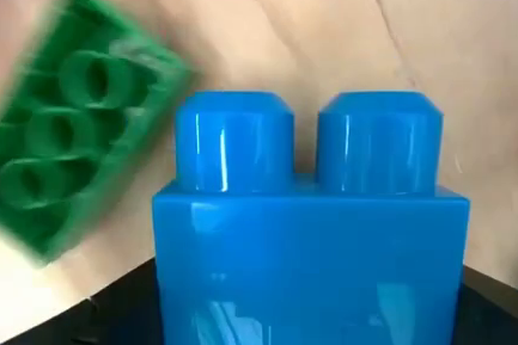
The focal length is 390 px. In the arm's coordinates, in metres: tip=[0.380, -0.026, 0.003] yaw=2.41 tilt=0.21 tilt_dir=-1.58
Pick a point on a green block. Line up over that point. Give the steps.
Green block: pixel (59, 178)
Where the gripper would land: (300, 268)
Error right in the picture ≈ -0.062 m
Error up in the picture ≈ 0.027 m
Picture right, in the arm's axes = (cos(yaw), sin(yaw)) = (cos(2.41), sin(2.41)) = (-0.744, 0.668)
Picture up, in the arm's axes = (-sin(yaw), cos(yaw)) = (-0.668, -0.744)
Move = error right × picture right + error up × picture up = -0.062 × (-0.744, 0.668) + 0.027 × (-0.668, -0.744) = (0.028, -0.062) m
Target = tip + move = (0.380, -0.026) + (0.028, -0.062) = (0.408, -0.088) m
Distance to move = √(0.028² + (-0.062)²) = 0.068 m
Already lined up (within 0.02 m)? 0.068 ≥ 0.02, so no
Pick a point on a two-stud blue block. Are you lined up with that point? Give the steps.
Two-stud blue block: pixel (311, 257)
Where the gripper would land: (300, 268)
Error right in the picture ≈ 0.004 m
Error up in the picture ≈ 0.014 m
Picture right, in the arm's axes = (cos(yaw), sin(yaw)) = (cos(2.41), sin(2.41)) = (-0.744, 0.668)
Picture up, in the arm's axes = (-sin(yaw), cos(yaw)) = (-0.668, -0.744)
Move = error right × picture right + error up × picture up = 0.004 × (-0.744, 0.668) + 0.014 × (-0.668, -0.744) = (-0.012, -0.008) m
Target = tip + move = (0.380, -0.026) + (-0.012, -0.008) = (0.368, -0.034) m
Distance to move = √((-0.012)² + (-0.008)²) = 0.014 m
Lined up (within 0.02 m)? 0.014 < 0.02, so yes
